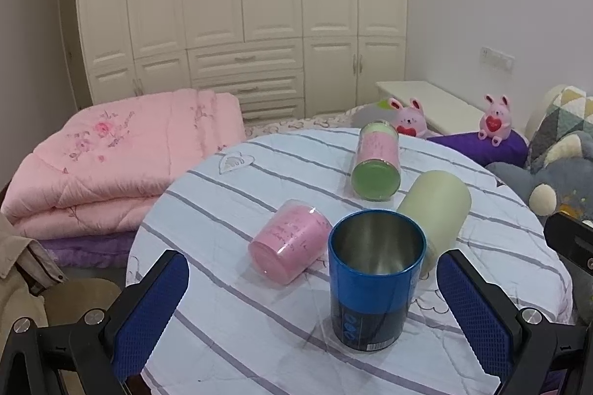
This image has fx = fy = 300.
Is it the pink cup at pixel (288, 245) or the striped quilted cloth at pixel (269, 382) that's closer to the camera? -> The striped quilted cloth
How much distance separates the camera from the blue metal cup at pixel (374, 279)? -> ~16.8 cm
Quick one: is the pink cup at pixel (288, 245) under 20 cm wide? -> Yes
